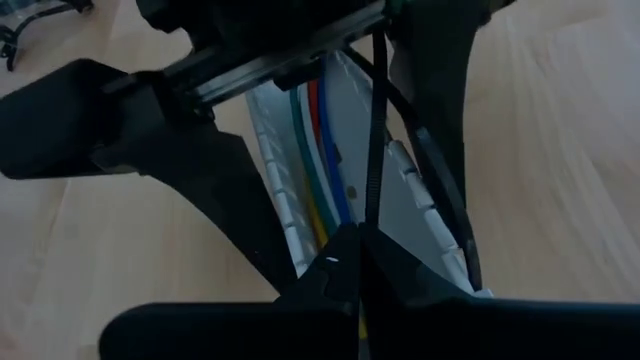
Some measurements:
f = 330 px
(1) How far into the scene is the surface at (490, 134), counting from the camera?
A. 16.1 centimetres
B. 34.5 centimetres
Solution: A
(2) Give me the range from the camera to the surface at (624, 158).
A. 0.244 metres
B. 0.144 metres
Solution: B
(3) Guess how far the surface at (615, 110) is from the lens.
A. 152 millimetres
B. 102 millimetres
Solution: A
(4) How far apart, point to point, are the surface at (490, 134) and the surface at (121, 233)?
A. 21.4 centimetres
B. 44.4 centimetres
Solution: A
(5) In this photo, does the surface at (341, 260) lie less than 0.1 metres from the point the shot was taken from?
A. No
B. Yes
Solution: B
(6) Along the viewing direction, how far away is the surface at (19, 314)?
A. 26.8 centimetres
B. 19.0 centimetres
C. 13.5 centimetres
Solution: B
